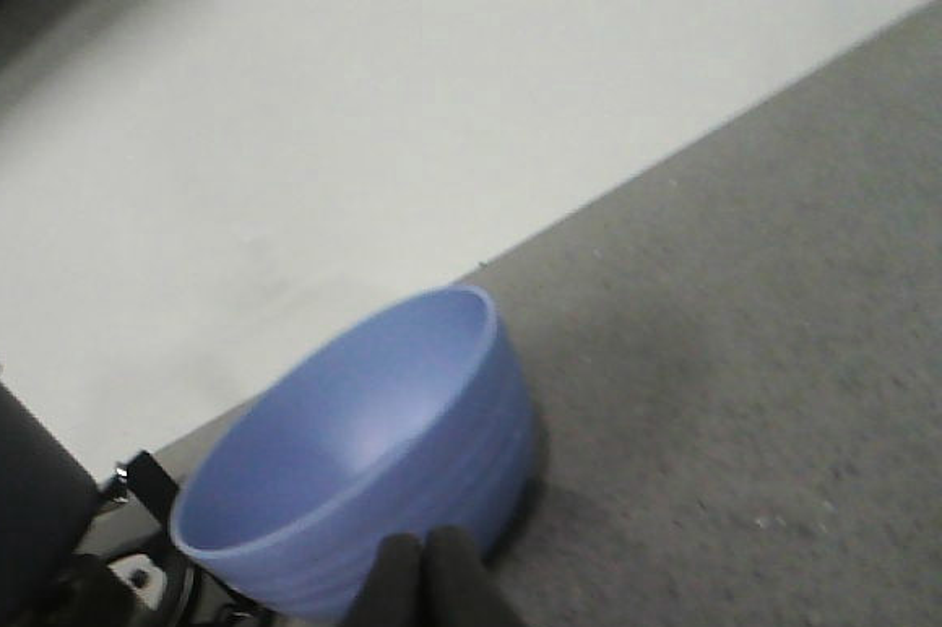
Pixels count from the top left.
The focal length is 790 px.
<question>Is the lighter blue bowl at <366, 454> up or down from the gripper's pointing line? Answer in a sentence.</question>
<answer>To aim directly at the lighter blue bowl at <366, 454>, the end effector must shift, in its own frame, down.</answer>
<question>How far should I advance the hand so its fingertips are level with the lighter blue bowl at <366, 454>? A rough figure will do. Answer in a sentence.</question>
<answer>The fingertips would draw level with the lighter blue bowl at <366, 454> after a forward move of 24 centimetres.</answer>
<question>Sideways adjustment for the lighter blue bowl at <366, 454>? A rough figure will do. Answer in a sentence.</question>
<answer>The left/right displacement of the lighter blue bowl at <366, 454> relative to the tool tip is 3 centimetres left.</answer>
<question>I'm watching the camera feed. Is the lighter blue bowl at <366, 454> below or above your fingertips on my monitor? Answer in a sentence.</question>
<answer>In the picture, the lighter blue bowl at <366, 454> is above the fingertips.</answer>
